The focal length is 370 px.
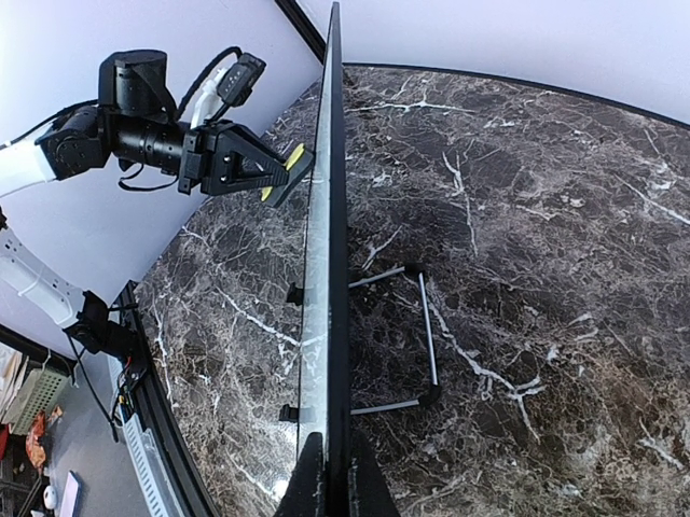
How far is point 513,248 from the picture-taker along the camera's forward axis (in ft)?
1.135

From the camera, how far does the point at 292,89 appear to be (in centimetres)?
83.5

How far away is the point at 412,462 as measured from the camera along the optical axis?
11.50 inches

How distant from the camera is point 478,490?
25.0 cm

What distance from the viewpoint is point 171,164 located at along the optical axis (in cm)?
34.9

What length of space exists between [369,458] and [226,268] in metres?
0.542

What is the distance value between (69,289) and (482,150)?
65.2cm

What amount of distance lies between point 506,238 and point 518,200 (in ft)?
0.165

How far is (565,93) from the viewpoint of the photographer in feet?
1.325

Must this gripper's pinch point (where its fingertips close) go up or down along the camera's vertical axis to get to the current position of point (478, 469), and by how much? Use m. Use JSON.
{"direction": "down", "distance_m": 0.124}

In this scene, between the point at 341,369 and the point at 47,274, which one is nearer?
the point at 341,369

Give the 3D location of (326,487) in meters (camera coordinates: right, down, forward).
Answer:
(-0.002, 0.051, 0.071)

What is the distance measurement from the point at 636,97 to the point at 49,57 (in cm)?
96.6

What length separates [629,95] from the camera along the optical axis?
0.345 meters

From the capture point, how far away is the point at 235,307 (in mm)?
526

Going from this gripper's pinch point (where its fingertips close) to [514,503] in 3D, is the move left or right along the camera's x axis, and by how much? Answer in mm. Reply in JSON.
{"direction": "right", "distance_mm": 144}

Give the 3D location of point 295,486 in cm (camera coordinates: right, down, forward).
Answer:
(-0.8, 4.7, 6.6)

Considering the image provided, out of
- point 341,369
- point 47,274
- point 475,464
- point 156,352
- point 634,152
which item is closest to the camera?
point 341,369

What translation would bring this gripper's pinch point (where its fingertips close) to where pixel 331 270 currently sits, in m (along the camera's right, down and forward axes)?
(-0.002, -0.048, 0.015)

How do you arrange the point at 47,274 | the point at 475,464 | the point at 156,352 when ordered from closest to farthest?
the point at 475,464
the point at 47,274
the point at 156,352

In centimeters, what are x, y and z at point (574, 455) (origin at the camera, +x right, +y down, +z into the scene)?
(19.0, 15.6, 22.3)

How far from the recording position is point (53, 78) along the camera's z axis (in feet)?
1.665

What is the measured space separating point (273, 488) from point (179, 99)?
0.730 meters

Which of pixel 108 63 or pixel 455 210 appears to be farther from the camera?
pixel 455 210

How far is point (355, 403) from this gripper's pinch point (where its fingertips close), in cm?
27.5

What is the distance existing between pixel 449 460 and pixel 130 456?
1.646 ft

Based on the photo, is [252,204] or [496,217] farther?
[252,204]
